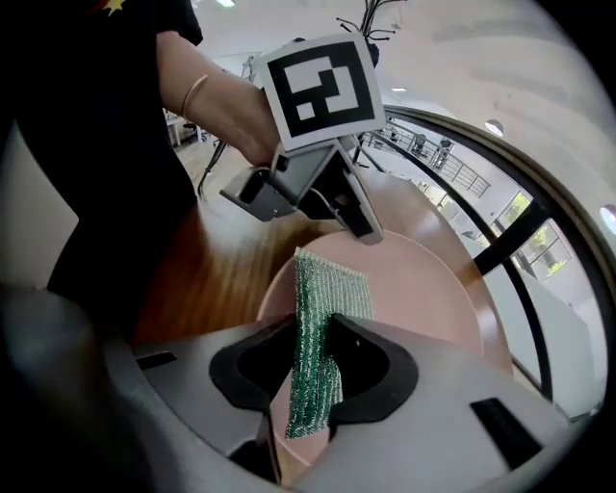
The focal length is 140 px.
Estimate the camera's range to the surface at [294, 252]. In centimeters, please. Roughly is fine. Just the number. 18
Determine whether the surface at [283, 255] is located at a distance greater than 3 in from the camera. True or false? true
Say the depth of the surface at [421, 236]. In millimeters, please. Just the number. 255
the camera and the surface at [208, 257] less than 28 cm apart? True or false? true
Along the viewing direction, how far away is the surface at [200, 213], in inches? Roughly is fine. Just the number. 8
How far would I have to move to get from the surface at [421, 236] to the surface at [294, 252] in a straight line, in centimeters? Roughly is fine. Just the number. 25
